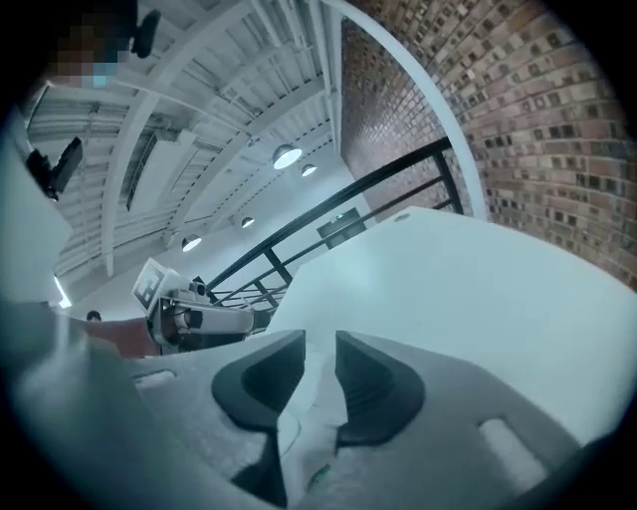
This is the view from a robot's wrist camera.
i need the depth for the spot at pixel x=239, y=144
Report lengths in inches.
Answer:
About 86.1 in.
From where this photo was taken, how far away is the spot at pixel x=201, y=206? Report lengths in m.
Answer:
About 3.641 m.
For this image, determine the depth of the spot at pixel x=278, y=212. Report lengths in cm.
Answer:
About 599.3 cm.
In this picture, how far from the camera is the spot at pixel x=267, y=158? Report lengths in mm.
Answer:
About 3750 mm.
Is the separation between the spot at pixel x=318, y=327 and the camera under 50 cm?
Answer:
Yes.
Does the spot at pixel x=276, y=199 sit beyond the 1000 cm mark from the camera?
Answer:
No.
